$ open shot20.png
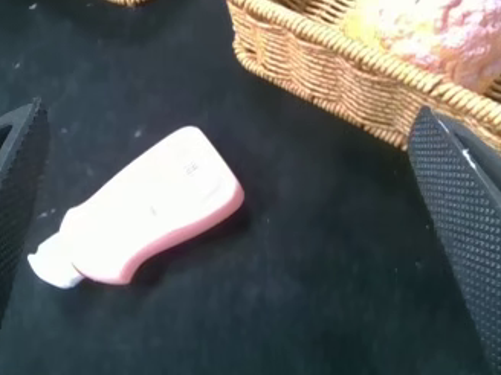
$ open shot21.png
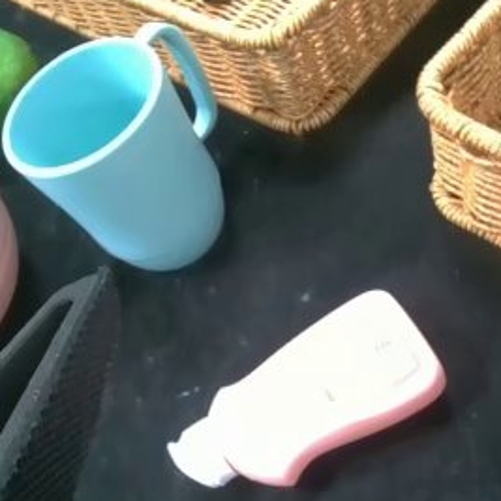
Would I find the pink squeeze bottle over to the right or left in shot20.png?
left

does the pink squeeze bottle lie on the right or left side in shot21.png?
right

